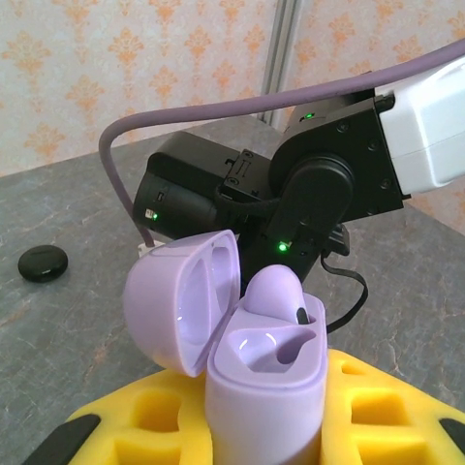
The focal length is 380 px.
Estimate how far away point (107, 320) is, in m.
0.398
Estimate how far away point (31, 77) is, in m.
0.515
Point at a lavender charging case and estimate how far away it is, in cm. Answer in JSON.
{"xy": [188, 320], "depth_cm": 7.0}
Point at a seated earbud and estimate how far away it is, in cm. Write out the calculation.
Position in the image: (274, 294)
Edge pixels: (274, 317), (287, 267)
Apparent size = sqrt((287 - 274)^2 + (317 - 267)^2) = 52 px
Physical size: about 1.2 cm
Depth = focal length * physical size / apparent size = 380 * 1.2 / 52 = 8.8 cm
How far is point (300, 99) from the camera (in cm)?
17.6
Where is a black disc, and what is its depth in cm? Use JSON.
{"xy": [42, 263], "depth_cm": 41.5}
